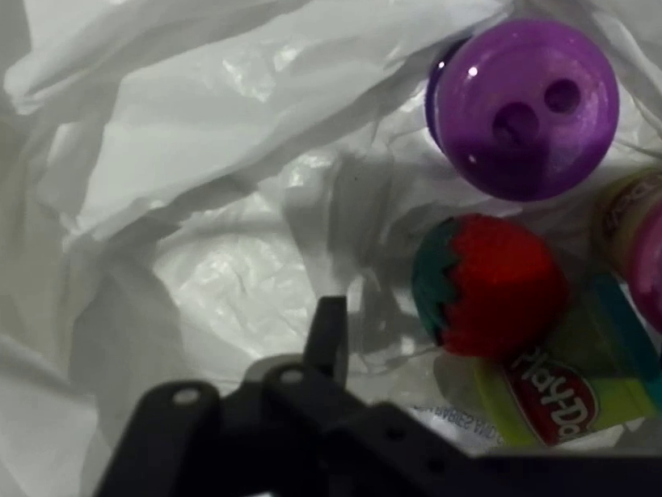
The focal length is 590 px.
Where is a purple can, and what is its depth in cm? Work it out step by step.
Position in the image: (520, 90)
Endpoints: (442, 149), (612, 71)
Size in pixels = sqrt((612 - 442)^2 + (149 - 71)^2) = 187 px
True size: about 4.5 cm
Distance = focal length * true size / size in pixels = 590 * 4.5 / 187 = 14.2 cm
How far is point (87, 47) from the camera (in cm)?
14.5
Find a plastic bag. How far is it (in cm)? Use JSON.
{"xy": [169, 173], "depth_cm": 17.0}
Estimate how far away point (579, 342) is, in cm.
18.5
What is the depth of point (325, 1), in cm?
16.1
